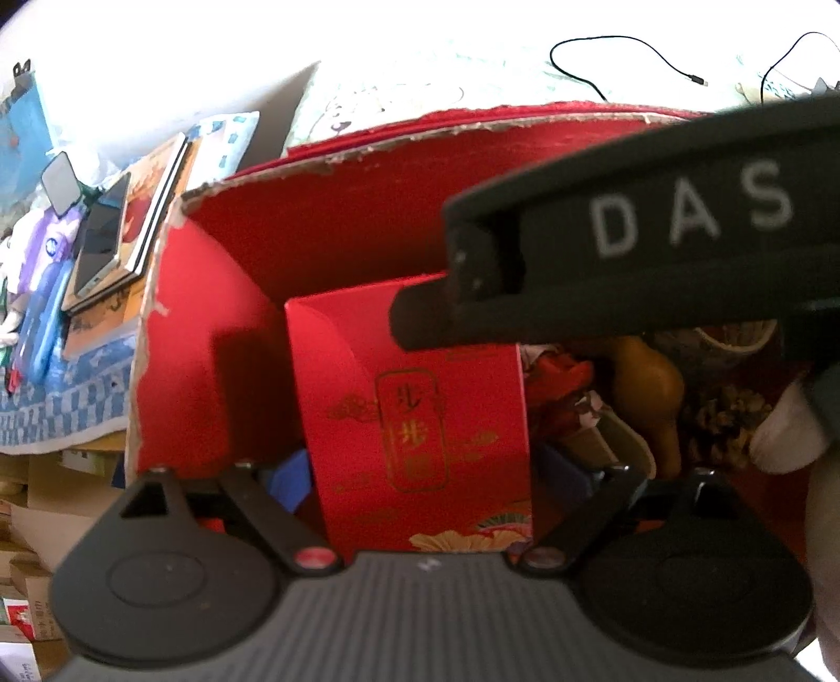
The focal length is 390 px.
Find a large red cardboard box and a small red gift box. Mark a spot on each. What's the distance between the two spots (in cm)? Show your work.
Large red cardboard box: at (342, 221), depth ≈ 15.7 cm
Small red gift box: at (420, 420), depth ≈ 12.8 cm
Difference across the image ≈ 8.5 cm
Depth difference = 15.7 − 12.8 = 2.9 cm
Straight-line distance = √(difference across the image² + depth difference²) = √(8.5² + 2.9²) = 9.0 cm
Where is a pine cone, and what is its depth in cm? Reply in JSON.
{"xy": [725, 420], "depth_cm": 15.2}
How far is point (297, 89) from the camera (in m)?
0.446
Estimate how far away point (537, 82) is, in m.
0.330
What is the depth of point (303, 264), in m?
0.181
